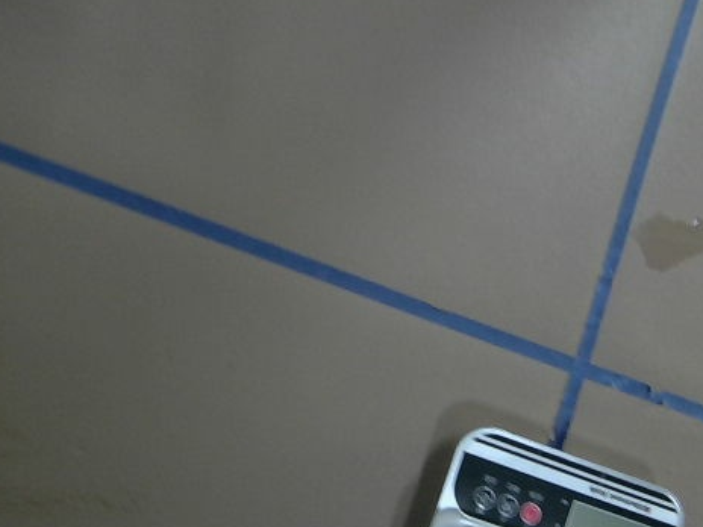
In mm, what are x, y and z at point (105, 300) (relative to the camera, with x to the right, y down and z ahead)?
(-133, 20, 385)

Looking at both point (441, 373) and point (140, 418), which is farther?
point (441, 373)

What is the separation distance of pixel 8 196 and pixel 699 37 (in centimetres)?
42.1

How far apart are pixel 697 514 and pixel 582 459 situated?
101mm

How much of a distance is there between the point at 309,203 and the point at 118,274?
112 mm

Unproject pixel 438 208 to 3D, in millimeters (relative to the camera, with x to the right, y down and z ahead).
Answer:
(51, -33, 414)

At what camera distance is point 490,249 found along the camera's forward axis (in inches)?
16.46

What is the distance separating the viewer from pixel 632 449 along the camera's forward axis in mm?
428

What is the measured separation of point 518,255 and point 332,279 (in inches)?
4.47

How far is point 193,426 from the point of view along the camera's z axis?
1.276 feet

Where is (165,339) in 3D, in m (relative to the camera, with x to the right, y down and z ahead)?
(-0.102, 0.042, 0.389)

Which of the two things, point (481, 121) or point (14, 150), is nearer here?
point (14, 150)

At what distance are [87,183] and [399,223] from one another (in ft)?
0.57

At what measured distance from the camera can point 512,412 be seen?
16.35 inches

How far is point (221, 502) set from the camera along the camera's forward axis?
1.277 ft

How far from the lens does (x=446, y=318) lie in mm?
412

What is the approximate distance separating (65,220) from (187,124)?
0.08m

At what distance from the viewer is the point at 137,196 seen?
15.30 inches

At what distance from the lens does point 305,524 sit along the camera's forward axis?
1.297 feet

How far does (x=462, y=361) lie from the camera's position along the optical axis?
16.23 inches
